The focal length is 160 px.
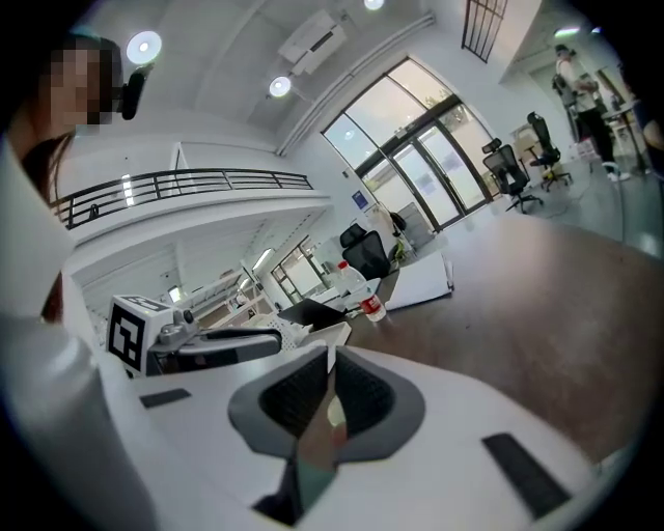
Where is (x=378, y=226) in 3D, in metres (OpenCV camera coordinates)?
(0.985, -0.941, 3.345)

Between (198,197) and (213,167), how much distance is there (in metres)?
1.378

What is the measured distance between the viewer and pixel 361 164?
3.652m

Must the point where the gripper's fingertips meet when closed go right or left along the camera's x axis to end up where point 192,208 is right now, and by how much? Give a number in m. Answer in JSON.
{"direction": "left", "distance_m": 1.858}

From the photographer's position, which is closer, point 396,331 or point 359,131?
point 396,331

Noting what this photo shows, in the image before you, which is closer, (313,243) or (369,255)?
(369,255)

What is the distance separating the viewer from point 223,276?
5.618 feet

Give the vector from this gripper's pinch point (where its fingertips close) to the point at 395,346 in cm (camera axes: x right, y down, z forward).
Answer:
(15.1, 12.9, 22.2)

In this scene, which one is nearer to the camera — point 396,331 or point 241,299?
point 396,331

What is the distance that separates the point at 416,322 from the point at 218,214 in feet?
8.221

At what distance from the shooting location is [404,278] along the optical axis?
0.617 meters

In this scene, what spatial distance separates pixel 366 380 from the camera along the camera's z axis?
0.073 metres

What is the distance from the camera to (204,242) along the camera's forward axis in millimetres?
2240

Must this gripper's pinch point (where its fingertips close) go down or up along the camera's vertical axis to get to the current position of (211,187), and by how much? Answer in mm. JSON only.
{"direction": "up", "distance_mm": 1490}

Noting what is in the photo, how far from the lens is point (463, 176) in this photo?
105.91 inches

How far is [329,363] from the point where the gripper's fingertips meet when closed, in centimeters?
36.6

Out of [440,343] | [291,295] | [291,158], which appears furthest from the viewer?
[291,295]

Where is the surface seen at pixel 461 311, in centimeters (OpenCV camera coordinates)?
(27.7, 9.4, 27.9)

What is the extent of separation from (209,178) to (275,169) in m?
1.880

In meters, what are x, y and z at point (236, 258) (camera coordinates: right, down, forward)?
(-2.642, -0.272, 3.812)

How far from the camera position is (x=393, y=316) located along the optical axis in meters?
0.449

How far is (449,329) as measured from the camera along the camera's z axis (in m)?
0.265

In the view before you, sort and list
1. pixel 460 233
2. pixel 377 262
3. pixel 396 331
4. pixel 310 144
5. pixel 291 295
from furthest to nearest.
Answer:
pixel 291 295 > pixel 310 144 > pixel 460 233 > pixel 377 262 > pixel 396 331

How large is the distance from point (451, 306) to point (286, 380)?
395 mm

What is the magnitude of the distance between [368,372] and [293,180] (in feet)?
14.858

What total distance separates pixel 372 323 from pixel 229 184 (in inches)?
127.85

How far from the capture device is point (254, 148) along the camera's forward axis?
3343 millimetres
